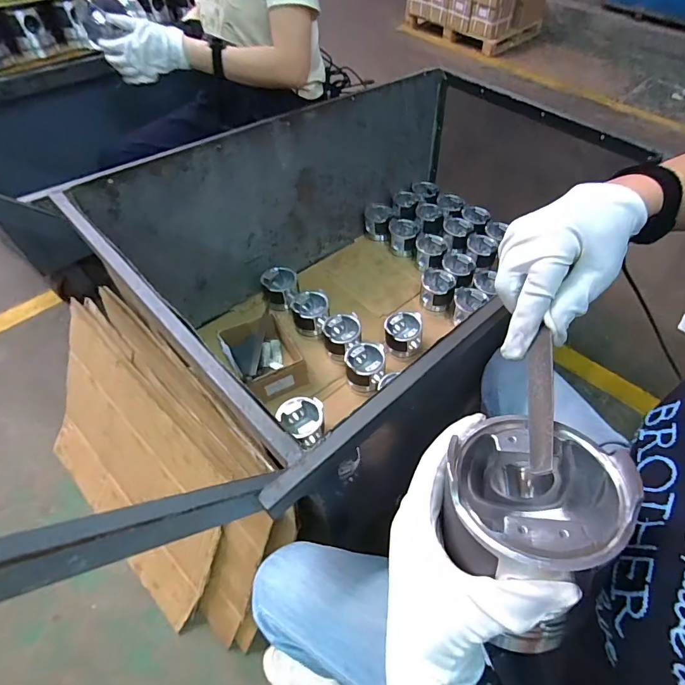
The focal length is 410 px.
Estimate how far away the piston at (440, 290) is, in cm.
120.3
